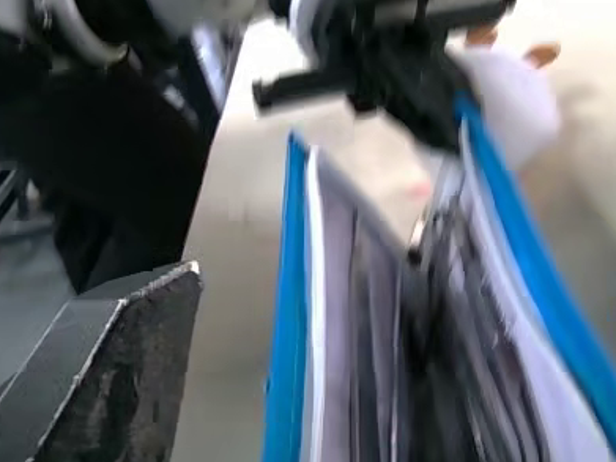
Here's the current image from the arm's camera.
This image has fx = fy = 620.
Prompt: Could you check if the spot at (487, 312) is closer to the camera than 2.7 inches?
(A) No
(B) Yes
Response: (A)

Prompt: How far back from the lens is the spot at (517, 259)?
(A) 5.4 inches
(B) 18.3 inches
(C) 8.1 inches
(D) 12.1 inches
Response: (A)

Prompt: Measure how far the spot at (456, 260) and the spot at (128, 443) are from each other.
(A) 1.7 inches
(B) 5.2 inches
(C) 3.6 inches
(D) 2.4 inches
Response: (B)

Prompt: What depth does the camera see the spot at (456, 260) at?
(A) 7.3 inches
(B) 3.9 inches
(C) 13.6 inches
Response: (A)

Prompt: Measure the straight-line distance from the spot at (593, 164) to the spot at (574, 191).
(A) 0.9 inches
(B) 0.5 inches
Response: (A)

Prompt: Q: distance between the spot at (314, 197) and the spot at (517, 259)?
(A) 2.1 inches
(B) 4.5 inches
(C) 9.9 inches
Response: (A)

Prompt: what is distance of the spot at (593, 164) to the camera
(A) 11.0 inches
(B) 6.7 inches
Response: (A)

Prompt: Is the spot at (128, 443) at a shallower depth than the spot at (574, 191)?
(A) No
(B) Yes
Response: (B)

